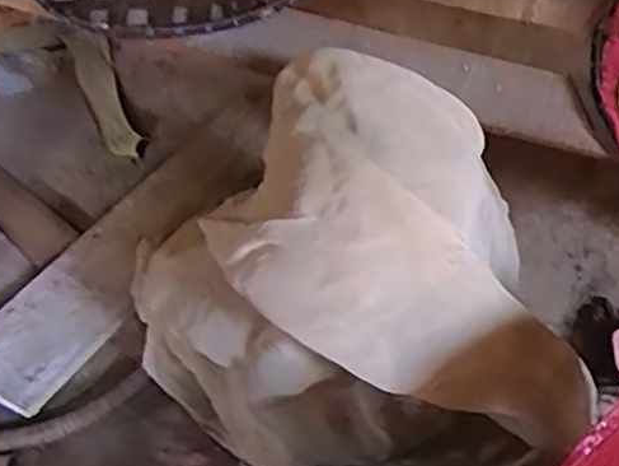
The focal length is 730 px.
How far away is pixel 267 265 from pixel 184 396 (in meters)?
0.36

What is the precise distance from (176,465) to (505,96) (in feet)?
1.71

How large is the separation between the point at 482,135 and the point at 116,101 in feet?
2.75

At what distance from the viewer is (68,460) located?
32.95 inches

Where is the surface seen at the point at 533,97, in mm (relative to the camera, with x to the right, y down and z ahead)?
(206, -124, 633)

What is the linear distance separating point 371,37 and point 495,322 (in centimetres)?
31.3

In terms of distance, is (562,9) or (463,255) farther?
(562,9)

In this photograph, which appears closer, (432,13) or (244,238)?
(244,238)

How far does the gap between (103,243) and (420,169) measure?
614 millimetres

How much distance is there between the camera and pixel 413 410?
626 millimetres

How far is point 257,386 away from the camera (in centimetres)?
60.8

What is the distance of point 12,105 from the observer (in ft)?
4.31

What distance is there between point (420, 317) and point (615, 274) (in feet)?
1.68

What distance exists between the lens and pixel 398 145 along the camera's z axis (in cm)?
50.7

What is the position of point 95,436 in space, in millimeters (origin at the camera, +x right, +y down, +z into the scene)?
(-215, 210, 851)

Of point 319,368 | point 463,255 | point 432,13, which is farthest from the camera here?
point 432,13

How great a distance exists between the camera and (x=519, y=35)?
110.7 centimetres

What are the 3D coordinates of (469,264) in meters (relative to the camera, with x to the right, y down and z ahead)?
(0.117, 0.022, 0.515)

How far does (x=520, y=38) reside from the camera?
1109 millimetres

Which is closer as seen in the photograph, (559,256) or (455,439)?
(455,439)

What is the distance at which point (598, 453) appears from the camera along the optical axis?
14.95 inches

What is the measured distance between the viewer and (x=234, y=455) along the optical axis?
2.605 ft

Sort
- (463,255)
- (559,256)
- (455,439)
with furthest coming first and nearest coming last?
1. (559,256)
2. (455,439)
3. (463,255)
